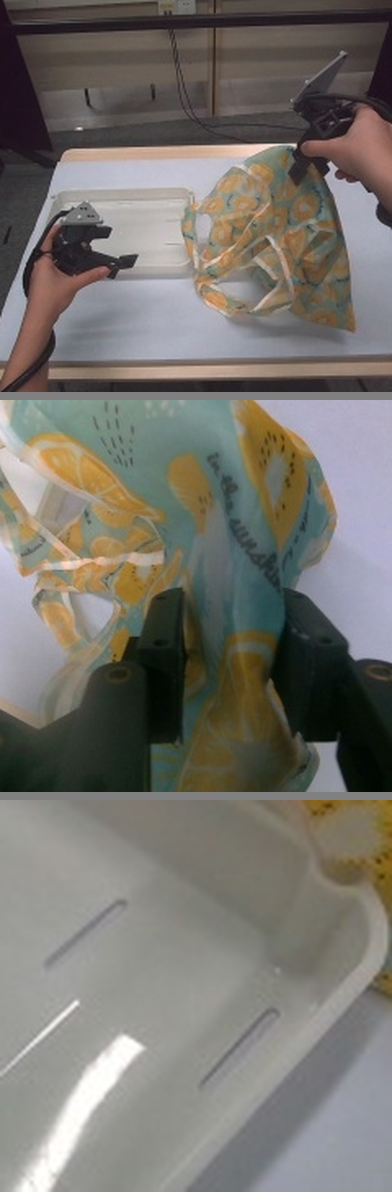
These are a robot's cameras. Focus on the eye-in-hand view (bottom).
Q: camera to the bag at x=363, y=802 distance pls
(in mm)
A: 204
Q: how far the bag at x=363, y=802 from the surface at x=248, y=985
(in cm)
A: 6.1
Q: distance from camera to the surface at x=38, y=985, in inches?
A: 9.0
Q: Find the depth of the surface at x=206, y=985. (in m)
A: 0.238
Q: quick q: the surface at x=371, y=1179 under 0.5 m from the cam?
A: yep
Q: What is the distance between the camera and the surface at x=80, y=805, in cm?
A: 26.1
